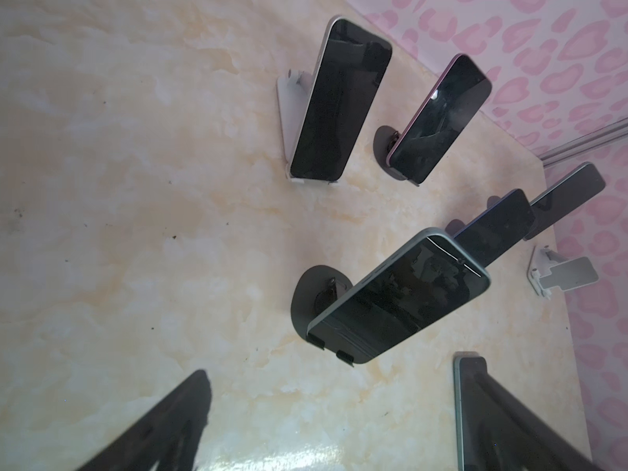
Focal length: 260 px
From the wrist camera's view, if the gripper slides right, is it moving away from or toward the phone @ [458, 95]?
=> Toward
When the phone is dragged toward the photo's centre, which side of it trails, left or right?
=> Right
